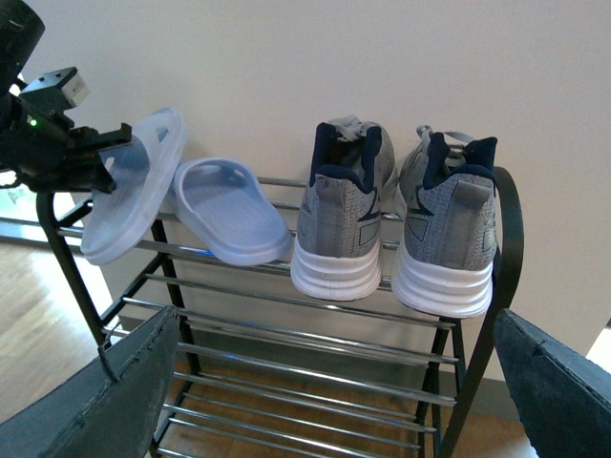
estimated 3D distance, the surface at (346, 15) to the pale wall seen at (286, 67) (centimetres) = 9.5
the surface at (442, 248) minus the surface at (86, 399) depth (centimetres) = 21.7
distance from camera to the pale wall seen at (286, 67) (centimetres) = 49.0
line length the surface at (207, 199) to the surface at (441, 107) (centimetres) = 30.8
distant one of the surface at (346, 15), the surface at (415, 439) = surface at (415, 439)
